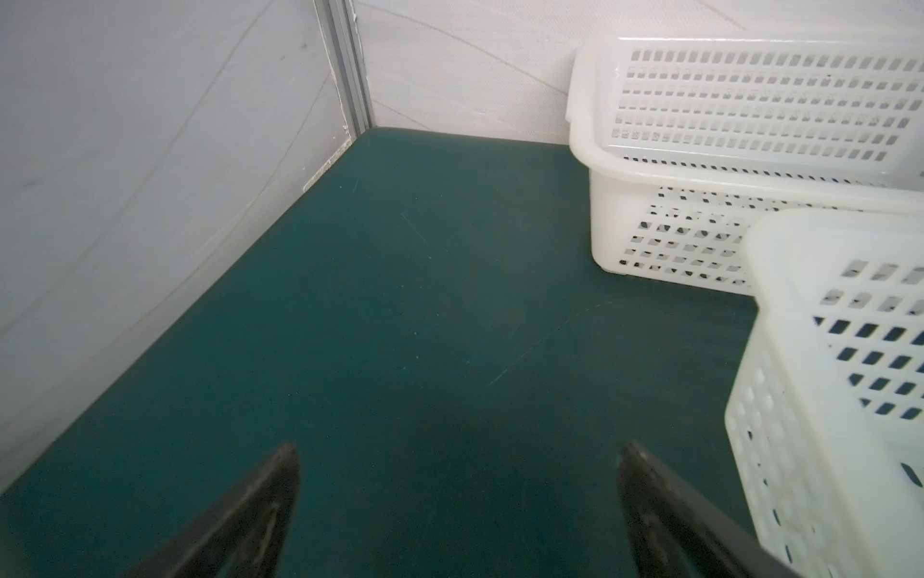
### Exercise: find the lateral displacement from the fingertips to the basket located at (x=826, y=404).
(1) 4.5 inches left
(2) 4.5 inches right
2

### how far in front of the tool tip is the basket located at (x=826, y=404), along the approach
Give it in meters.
0.010 meters

